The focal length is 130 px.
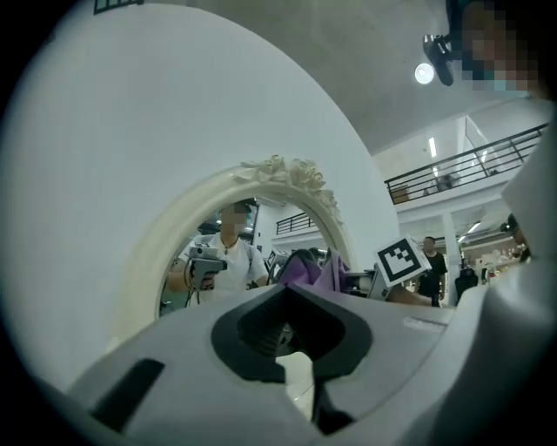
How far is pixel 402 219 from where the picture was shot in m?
2.644

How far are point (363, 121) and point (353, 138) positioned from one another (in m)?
4.004

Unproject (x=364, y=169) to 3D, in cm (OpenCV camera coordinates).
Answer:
(55.1, -34.4, 76.1)

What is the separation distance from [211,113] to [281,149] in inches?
7.09

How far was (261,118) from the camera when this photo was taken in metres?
0.289

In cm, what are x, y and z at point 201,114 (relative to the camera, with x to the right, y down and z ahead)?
(-16.1, -21.4, 19.6)

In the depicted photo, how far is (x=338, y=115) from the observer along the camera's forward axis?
0.823m

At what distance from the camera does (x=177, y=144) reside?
16.6cm

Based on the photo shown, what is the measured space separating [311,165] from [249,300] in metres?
0.303

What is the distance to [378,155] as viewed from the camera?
3.775 meters

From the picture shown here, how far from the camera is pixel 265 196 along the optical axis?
0.270 meters

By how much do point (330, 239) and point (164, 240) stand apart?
0.381 meters

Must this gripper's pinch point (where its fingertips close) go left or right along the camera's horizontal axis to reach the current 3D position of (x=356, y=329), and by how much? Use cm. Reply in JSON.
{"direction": "right", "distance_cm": 2.7}

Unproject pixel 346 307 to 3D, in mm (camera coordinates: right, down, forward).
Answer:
(39, 51, 65)

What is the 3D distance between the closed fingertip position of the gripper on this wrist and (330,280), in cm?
16.2

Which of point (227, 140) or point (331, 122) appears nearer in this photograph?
point (227, 140)

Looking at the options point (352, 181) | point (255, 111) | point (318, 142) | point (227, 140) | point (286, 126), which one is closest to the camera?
point (227, 140)

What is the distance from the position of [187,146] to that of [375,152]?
5497mm

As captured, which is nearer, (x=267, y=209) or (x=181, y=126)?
(x=181, y=126)

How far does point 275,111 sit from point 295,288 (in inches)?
17.67

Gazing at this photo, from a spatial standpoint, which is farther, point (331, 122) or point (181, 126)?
point (331, 122)

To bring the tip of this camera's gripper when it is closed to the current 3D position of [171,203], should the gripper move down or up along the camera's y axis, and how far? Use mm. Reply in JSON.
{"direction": "up", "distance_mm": 77}

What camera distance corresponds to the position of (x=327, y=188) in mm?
320

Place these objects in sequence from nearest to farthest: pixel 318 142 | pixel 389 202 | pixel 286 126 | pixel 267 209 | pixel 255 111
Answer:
pixel 255 111, pixel 286 126, pixel 318 142, pixel 389 202, pixel 267 209

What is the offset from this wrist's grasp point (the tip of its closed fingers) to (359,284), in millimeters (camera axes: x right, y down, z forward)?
(131, 61, 93)

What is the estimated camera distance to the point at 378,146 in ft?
11.567

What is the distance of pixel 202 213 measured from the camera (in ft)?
0.562
